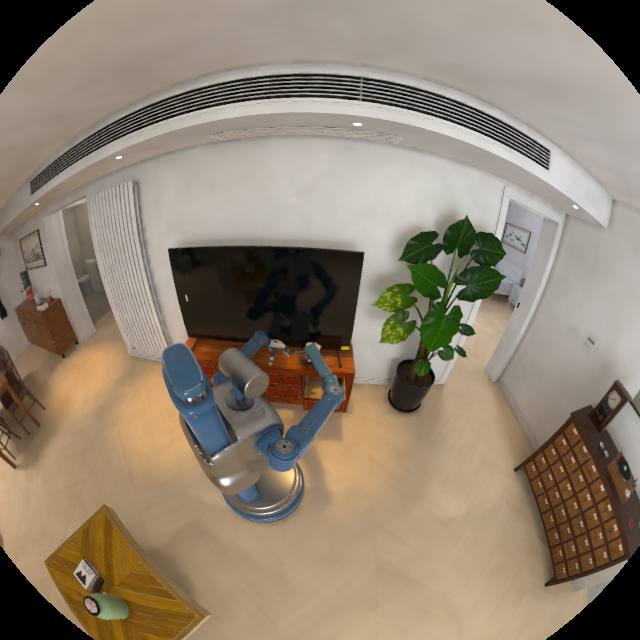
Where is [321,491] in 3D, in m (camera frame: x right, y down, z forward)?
(0.011, 1.293, 1.453)

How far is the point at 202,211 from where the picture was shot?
61.19 inches

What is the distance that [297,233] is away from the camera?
5.431 feet

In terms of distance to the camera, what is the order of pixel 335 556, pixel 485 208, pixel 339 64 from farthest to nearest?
pixel 485 208
pixel 335 556
pixel 339 64

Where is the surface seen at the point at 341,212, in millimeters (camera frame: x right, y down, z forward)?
(153, -767, 1560)

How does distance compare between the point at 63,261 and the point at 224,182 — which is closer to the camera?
the point at 224,182

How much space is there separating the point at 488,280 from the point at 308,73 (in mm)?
1724

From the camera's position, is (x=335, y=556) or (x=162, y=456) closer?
(x=335, y=556)

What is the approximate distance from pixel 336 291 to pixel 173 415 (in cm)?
192.9

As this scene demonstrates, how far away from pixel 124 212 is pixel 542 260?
13.380 feet

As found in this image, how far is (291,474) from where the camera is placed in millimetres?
1312

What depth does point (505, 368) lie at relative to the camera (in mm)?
2321

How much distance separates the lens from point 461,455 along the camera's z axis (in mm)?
1655

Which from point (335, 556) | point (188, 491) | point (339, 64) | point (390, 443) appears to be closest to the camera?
point (339, 64)

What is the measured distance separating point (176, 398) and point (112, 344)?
333.4cm

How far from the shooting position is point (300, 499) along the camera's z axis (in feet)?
4.259

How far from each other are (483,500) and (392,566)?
95.9 cm

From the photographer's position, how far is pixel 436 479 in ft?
4.887

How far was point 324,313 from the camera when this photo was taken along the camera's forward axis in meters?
1.739

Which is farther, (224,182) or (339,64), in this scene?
(224,182)

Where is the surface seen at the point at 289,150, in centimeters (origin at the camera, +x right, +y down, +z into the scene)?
(-21.0, -116.5, 132.3)

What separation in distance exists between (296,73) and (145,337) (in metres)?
2.721

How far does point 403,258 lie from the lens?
1.482 meters
